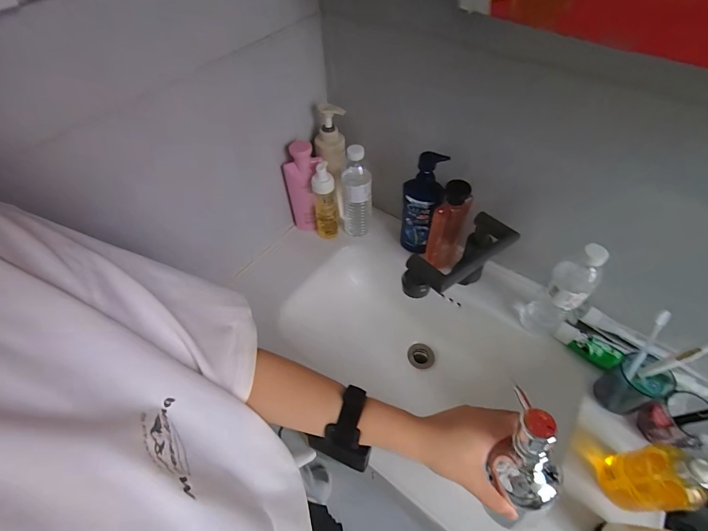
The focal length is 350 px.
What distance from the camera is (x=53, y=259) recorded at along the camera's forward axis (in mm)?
196

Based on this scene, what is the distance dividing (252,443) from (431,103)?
0.654m

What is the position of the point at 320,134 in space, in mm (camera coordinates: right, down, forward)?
(-70, -272, 721)

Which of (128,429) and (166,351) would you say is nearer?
(128,429)

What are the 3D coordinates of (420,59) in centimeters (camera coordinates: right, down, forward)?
(11.6, -36.0, 60.6)

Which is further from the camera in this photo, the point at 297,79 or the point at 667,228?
the point at 297,79

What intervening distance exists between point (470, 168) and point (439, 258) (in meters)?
0.189

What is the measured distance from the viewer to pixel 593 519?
47.4cm

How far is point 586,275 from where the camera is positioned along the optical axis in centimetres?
51.1

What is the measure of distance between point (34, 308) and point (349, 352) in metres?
0.655

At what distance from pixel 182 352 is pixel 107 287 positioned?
78 mm

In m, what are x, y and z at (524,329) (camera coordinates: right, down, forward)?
(0.331, 0.123, 0.671)

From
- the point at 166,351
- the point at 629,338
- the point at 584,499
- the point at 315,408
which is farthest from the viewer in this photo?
the point at 629,338

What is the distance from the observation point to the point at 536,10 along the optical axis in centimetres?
33.3

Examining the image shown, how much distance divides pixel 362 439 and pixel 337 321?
43.8 centimetres

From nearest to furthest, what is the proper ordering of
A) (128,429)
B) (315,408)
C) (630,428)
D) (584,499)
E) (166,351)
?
(128,429) < (166,351) < (315,408) < (584,499) < (630,428)

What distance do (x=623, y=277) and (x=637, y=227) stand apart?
8.9 cm

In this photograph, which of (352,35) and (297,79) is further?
(297,79)

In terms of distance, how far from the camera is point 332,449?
0.387 metres

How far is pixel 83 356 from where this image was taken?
7.92 inches

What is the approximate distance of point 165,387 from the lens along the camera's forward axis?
25.5cm

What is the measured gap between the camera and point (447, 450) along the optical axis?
0.350m

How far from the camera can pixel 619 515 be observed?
473 millimetres
